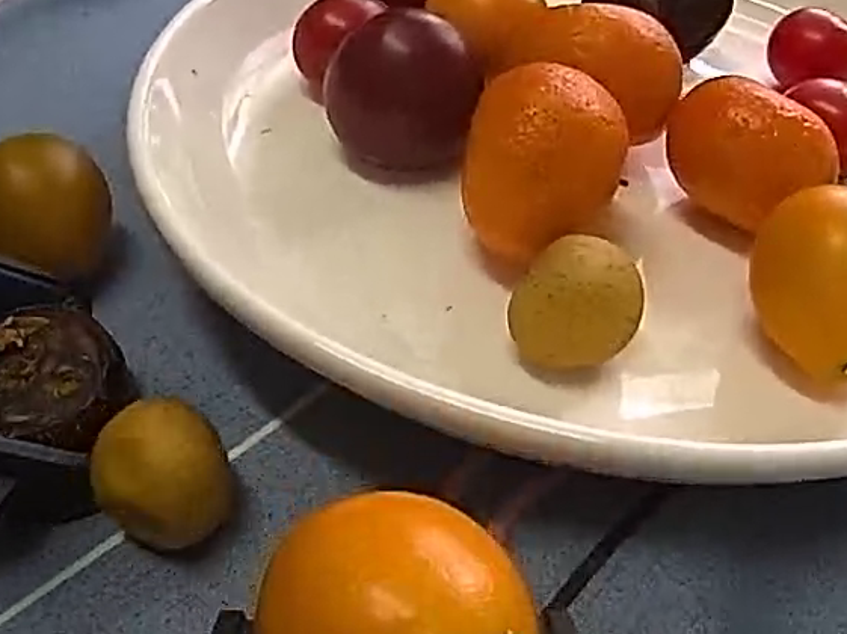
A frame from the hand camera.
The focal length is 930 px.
**Question:** If something is placed just right of the yellow fruit located at (160,474) in the picture, is it on the side of the yellow fruit located at (160,474) that faces the red tomato located at (814,40)?
**Answer:** yes

**Question:** In a depth map coloured red for near and blue for far, would the red tomato located at (814,40) be bluer than the yellow fruit located at (160,474)?
**Answer:** yes

**Question:** Scanning the picture right to left like Arabic text, which would you reach first, the yellow fruit located at (160,474) or the red tomato located at (814,40)?
**Answer:** the red tomato

**Question:** Switching sharp focus from the red tomato located at (814,40) to the yellow fruit located at (160,474), should the focus distance move nearer or farther?
**Answer:** nearer

